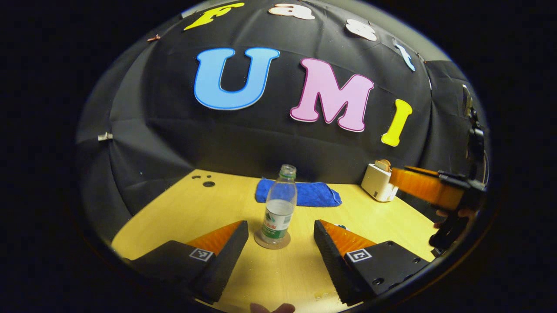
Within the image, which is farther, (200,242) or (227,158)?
(227,158)

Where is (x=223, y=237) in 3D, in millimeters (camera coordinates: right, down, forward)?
(-54, 82, 103)

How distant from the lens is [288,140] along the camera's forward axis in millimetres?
587

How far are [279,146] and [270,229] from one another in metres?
0.401

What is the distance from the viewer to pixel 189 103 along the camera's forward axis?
1.530ft

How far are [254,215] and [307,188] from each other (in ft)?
0.965

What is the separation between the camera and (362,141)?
624mm

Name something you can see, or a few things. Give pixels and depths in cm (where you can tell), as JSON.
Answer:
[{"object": "folded blue cloth", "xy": [305, 193], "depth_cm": 58.1}, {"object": "clear plastic water bottle", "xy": [278, 211]}, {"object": "small white toaster", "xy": [377, 187], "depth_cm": 61.2}, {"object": "pale wooden desk", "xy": [182, 213], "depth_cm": 33.2}, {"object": "round brown coaster", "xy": [276, 246], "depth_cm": 29.0}]

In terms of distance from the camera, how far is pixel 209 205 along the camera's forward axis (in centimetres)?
41.4

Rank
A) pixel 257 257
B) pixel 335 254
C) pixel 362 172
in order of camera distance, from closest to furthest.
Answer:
1. pixel 335 254
2. pixel 257 257
3. pixel 362 172

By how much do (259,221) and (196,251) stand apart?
1.163ft

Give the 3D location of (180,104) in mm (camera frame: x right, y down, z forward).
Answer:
(-453, -275, 461)

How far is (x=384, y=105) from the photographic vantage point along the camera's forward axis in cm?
53.5

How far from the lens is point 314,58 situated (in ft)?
1.397

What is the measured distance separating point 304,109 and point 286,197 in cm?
41.4

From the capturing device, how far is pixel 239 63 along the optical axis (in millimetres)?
414

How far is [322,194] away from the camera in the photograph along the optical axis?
0.580m

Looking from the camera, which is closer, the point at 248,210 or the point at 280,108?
the point at 248,210
